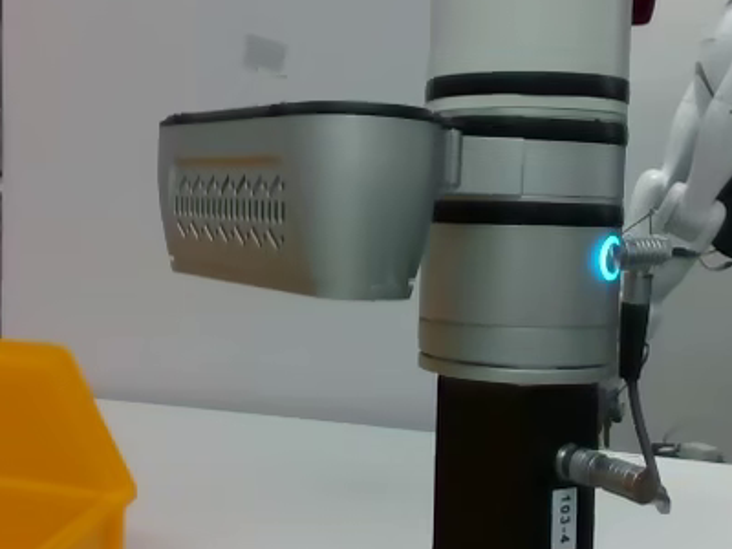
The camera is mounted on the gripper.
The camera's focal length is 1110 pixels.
Between the spot at pixel <723, 282> and the spot at pixel <123, 220>, what's the distance?
(A) 192.1 centimeters (B) 345.1 centimeters (C) 619.7 centimeters
(A) 192.1 centimeters
Measure the straight-line distance from the spot at pixel <50, 247> to the spot at pixel <672, 363>.
(A) 100.7 centimeters (B) 194.7 centimeters (C) 376.3 centimeters (D) 727.6 centimeters
(B) 194.7 centimeters
Which has the larger distance to the camera, the spot at pixel <123, 220> or the spot at pixel <524, 522>?
(A) the spot at pixel <524, 522> (B) the spot at pixel <123, 220>
(B) the spot at pixel <123, 220>
Which one is closer to the lens, the spot at pixel <50, 247> or the spot at pixel <22, 456>, in this image?
(A) the spot at pixel <22, 456> (B) the spot at pixel <50, 247>
(A) the spot at pixel <22, 456>
Camera-to-spot at pixel <672, 363> range?
(A) 159.7 centimeters (B) 252.9 centimeters
(B) 252.9 centimeters
